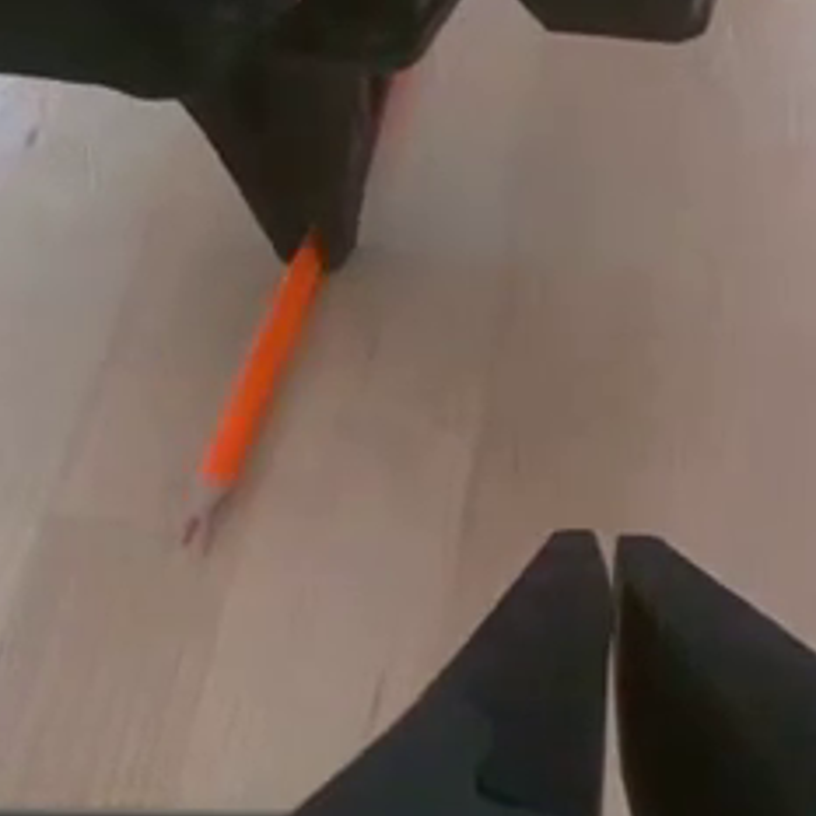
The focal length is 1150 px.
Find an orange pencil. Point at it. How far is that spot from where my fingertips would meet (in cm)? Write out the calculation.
Where the fingertips would meet: at (609, 624), depth ~ 10.9 cm
Orange pencil: at (306, 271), depth ~ 27.2 cm
Forward = object depth - fingertip depth = 27.2 - 10.9 = 16.3 cm
Right of the fingertips ~ -5.6 cm
Down from the fingertips ~ -5.6 cm
Distance = sqrt(forward**2 + right**2 + down**2) = sqrt(16.3**2 + (-5.6)**2 + (-5.6)**2) = 18.1 cm
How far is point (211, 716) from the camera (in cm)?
22.4
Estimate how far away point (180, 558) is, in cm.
24.3
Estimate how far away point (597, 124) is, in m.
0.29
